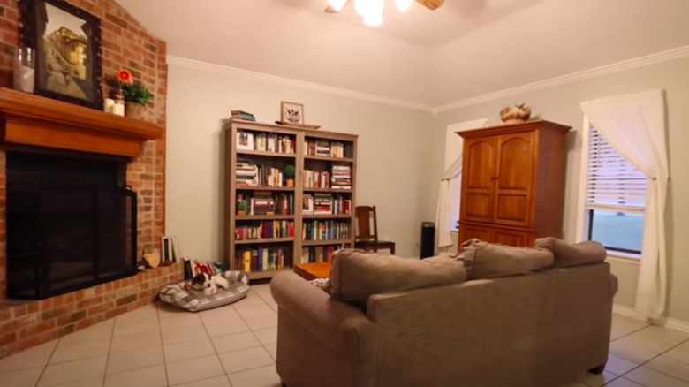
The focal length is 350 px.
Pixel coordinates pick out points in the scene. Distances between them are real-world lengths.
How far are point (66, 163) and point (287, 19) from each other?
7.72ft

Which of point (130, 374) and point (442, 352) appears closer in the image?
point (442, 352)

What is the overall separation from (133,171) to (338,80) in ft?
8.63

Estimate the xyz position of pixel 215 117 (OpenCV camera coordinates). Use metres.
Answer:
(-1.48, -0.87, 4.03)

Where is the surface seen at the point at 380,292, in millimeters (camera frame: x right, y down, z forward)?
(152, 423, 1492)

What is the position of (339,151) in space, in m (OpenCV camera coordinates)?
(-0.06, -0.54, 4.55)

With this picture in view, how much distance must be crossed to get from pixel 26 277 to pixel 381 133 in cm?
415

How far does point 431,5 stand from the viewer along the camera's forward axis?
8.40ft

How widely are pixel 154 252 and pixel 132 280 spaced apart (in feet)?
1.42

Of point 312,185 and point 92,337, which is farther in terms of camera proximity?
point 312,185

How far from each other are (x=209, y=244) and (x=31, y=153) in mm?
1887

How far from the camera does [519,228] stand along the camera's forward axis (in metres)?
3.67

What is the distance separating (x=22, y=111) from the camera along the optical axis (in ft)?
7.38

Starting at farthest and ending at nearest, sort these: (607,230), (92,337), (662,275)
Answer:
(607,230) > (662,275) > (92,337)

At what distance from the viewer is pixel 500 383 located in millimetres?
1790

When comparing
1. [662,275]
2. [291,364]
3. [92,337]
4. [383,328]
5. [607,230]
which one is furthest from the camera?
[607,230]

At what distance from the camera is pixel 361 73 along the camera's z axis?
450 cm

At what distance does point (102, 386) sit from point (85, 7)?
2.85 m

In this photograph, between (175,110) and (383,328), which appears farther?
(175,110)

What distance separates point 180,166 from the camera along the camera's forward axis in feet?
12.6

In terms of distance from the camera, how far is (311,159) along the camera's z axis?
452 cm

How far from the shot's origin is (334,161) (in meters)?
4.53

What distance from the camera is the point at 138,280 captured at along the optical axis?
313 cm
